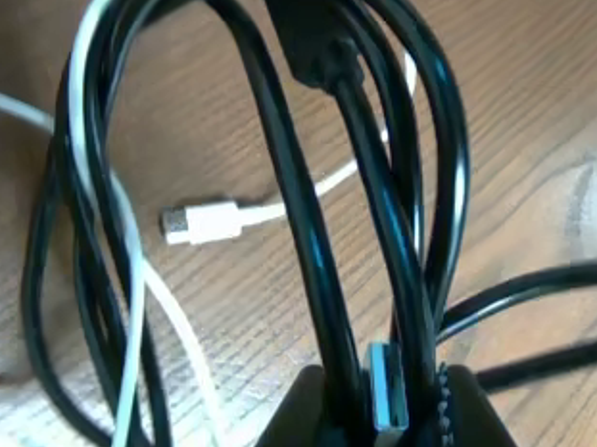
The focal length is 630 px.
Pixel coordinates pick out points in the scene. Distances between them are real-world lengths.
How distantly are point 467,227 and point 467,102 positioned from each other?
0.183ft

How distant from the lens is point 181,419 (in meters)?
0.207

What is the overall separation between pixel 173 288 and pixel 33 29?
8.7 centimetres

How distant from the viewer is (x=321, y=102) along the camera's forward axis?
234mm

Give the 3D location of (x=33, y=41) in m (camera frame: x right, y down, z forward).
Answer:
(-0.076, -0.053, 0.190)

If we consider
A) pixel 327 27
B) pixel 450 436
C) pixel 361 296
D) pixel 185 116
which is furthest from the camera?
pixel 361 296

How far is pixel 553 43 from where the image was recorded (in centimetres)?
29.9

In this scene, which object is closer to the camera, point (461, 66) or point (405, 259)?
point (405, 259)

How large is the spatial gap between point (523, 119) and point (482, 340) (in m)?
0.106

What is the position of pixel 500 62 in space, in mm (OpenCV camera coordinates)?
(95, -76, 280)

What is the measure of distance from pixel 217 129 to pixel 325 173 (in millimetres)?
44

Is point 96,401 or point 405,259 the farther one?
point 96,401

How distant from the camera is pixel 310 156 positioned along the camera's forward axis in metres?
0.231

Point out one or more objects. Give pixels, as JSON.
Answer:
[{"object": "black cable", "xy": [369, 148]}]

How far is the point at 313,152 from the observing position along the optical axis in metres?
0.231

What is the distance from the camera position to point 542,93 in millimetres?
294

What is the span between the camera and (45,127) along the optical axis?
191 mm

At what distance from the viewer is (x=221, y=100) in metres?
0.216
